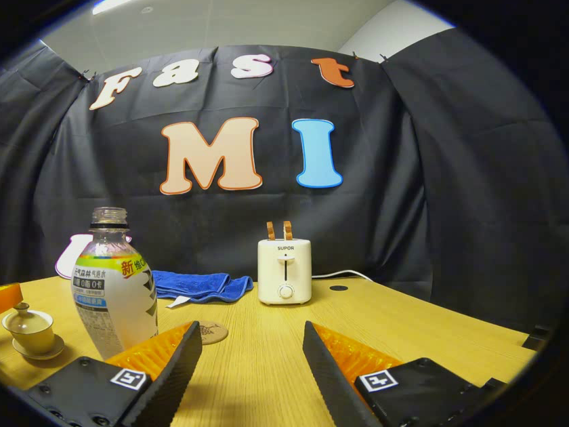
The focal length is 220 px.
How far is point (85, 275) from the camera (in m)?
0.10
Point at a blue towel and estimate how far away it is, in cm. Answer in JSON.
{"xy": [206, 288], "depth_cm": 57.8}
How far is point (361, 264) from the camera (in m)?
0.70
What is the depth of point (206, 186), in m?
0.74
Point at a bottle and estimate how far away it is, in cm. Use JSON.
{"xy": [113, 291], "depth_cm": 10.9}
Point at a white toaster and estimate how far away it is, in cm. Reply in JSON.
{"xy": [282, 254], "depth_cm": 46.8}
